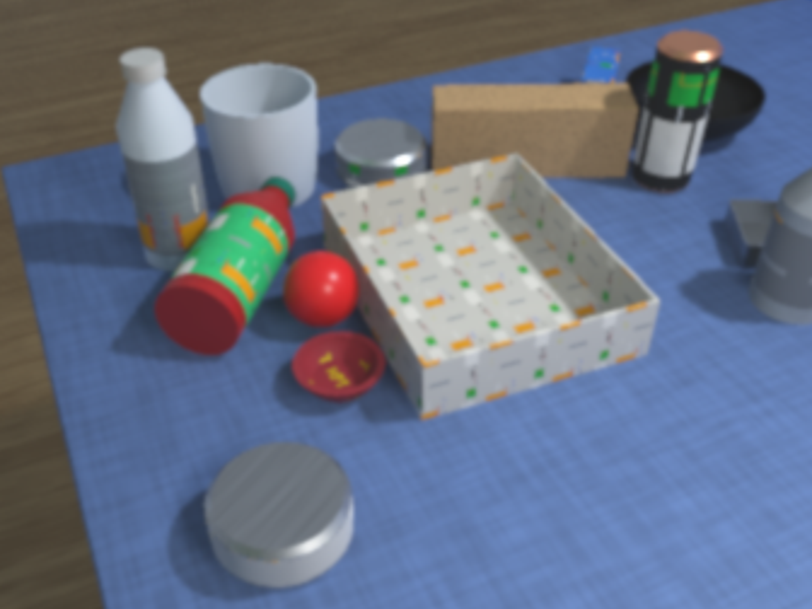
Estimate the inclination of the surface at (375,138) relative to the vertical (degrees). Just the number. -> 90
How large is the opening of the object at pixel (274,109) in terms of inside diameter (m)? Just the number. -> 0.092
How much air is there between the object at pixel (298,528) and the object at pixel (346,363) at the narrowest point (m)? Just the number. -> 0.053
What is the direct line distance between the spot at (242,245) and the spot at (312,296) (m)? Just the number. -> 0.067
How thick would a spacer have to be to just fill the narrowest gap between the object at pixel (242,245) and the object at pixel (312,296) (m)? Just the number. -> 0.013
